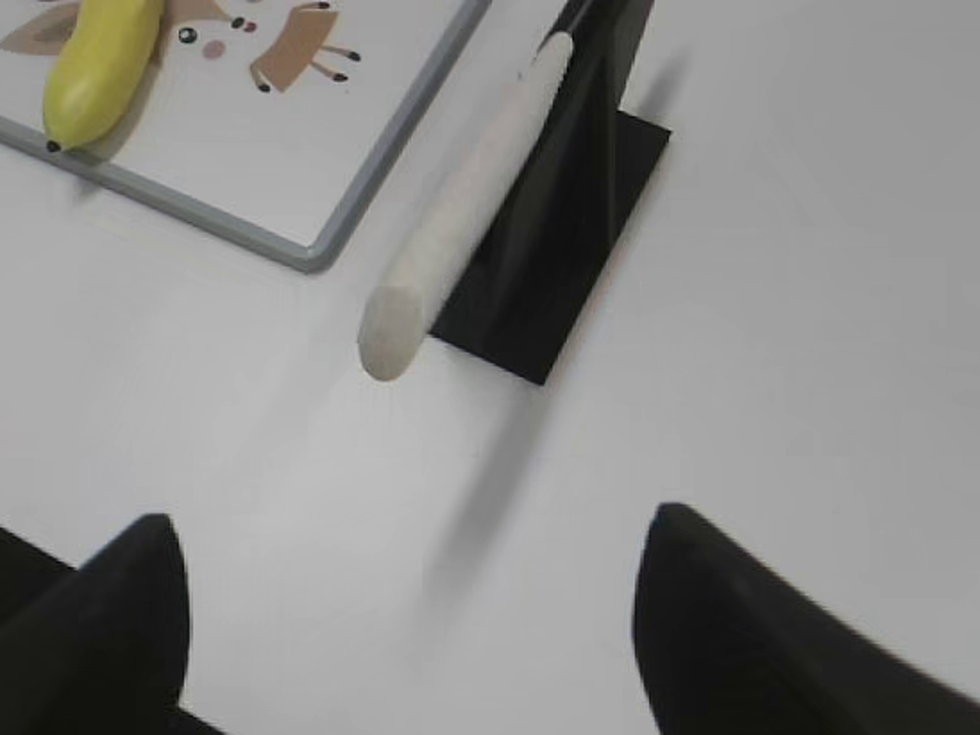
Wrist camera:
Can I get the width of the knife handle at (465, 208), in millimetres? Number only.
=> 18
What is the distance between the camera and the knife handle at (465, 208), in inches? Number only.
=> 9.9
